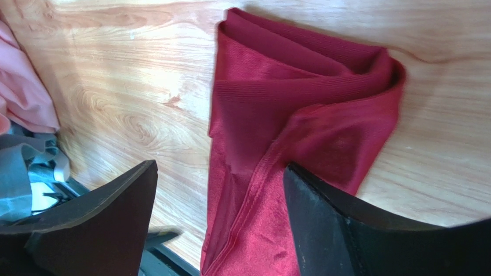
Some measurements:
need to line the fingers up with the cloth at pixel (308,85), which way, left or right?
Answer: Right.
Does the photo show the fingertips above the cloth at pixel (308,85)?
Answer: No.
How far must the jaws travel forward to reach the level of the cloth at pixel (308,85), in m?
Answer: 0.007 m.
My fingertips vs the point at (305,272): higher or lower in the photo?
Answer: Higher.
